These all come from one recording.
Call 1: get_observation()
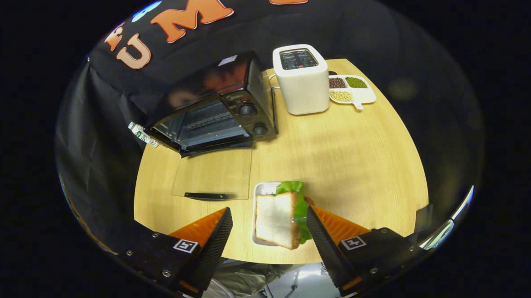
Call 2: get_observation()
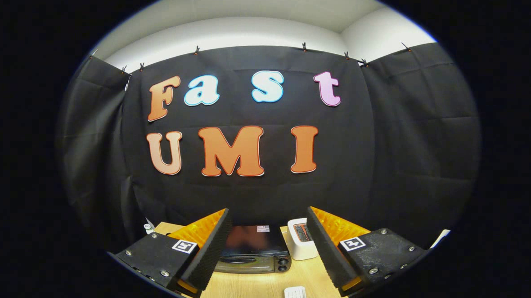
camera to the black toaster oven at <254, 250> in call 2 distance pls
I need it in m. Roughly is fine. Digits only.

0.34

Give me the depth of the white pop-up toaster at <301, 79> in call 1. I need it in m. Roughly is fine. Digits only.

0.28

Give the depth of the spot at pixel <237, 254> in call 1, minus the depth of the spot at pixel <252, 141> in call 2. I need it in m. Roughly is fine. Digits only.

-0.48

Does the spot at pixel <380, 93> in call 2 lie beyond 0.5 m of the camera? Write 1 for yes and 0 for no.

1

